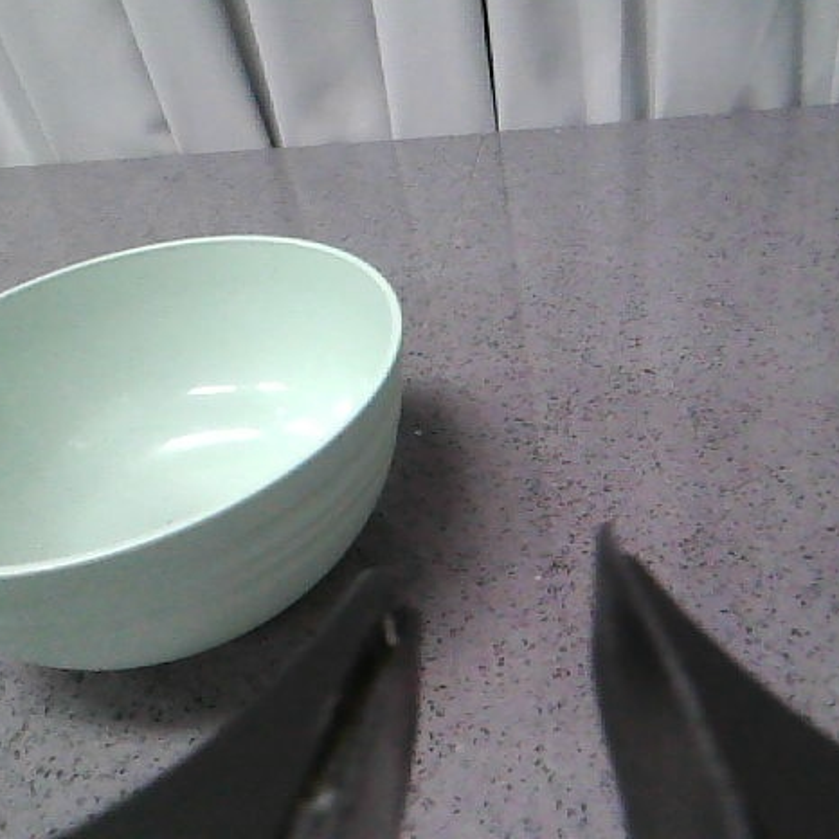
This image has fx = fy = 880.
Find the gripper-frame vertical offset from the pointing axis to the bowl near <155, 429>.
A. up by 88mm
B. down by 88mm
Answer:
B.
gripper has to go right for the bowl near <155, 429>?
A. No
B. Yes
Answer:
A.
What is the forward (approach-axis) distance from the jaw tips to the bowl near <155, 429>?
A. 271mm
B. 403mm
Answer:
A.
